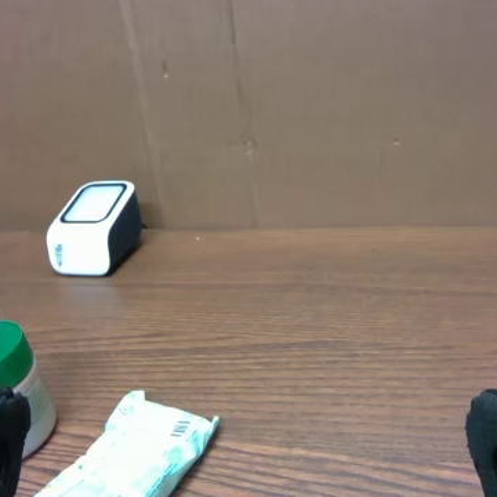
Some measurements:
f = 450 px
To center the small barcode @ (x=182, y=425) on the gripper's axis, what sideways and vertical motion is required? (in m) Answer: 0.052m left; 0.167m down.
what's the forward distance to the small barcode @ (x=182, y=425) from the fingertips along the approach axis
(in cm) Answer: About 15.5cm.
